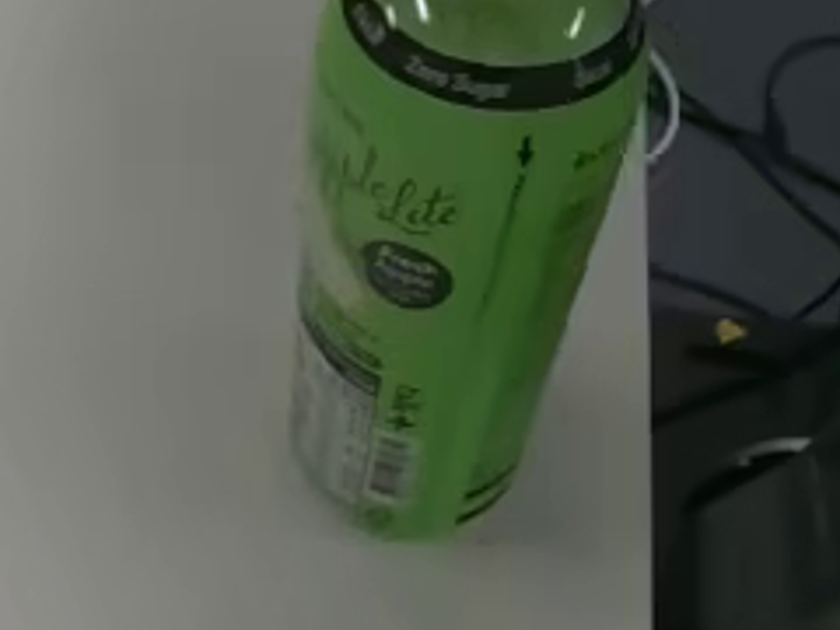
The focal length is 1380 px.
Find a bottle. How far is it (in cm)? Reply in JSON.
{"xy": [477, 92], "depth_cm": 23.7}
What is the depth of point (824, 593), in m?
0.714
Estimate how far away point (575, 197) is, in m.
0.258
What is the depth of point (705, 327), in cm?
106.5
